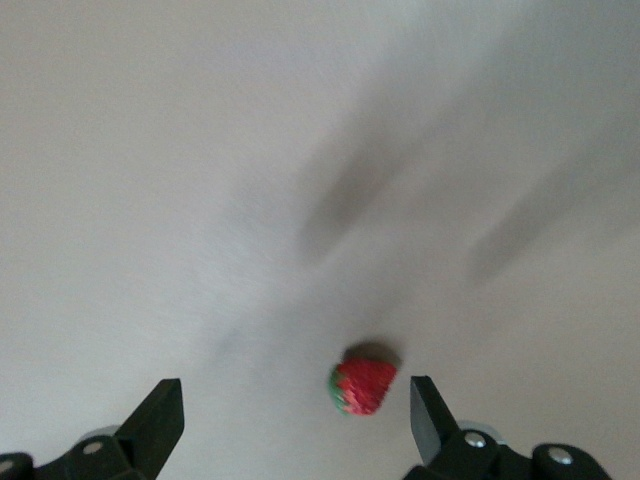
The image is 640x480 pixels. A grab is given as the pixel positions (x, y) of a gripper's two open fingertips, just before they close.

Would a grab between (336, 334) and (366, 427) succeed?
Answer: Yes

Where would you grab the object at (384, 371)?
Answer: [[319, 362], [395, 407]]

